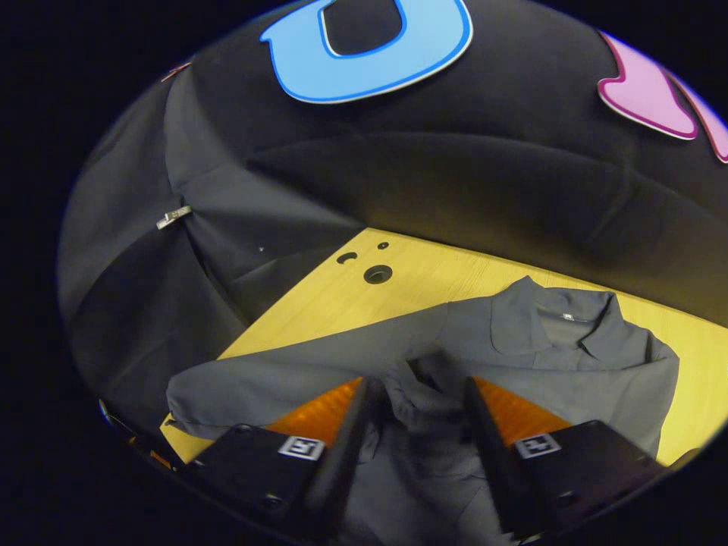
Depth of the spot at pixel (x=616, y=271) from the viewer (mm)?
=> I'd say 233 mm.
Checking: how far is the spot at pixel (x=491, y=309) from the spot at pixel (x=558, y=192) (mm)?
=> About 213 mm.
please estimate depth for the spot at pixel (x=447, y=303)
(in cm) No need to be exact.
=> Approximately 36 cm.
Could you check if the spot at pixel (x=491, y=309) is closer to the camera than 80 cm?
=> Yes.
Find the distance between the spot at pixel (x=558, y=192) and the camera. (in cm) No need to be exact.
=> The camera is 21 cm from the spot at pixel (x=558, y=192).
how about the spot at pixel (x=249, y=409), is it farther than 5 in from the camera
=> Yes.
